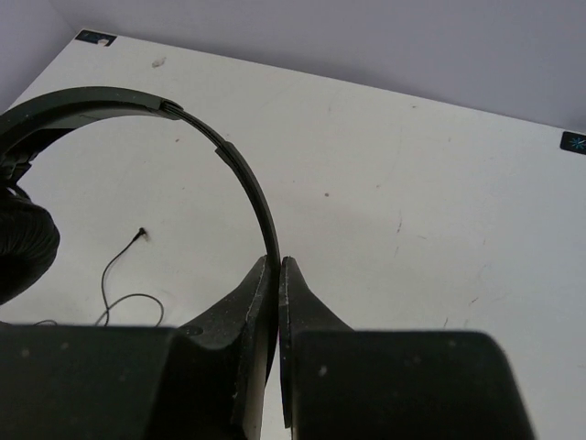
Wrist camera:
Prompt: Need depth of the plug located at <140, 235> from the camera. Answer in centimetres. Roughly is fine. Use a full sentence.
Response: The plug located at <140, 235> is at a depth of 55 cm.

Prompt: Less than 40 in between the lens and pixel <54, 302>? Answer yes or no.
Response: yes

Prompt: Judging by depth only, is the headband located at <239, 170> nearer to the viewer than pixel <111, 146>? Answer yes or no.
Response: yes

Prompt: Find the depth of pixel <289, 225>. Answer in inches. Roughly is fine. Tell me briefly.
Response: Along the camera's viewing axis, pixel <289, 225> is 20 in out.

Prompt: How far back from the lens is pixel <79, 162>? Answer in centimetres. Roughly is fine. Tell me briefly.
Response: The z-distance from the camera to pixel <79, 162> is 64 cm.

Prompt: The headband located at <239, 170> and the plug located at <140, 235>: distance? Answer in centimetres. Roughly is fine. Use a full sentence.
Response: The direct distance between the headband located at <239, 170> and the plug located at <140, 235> works out to 47 cm.

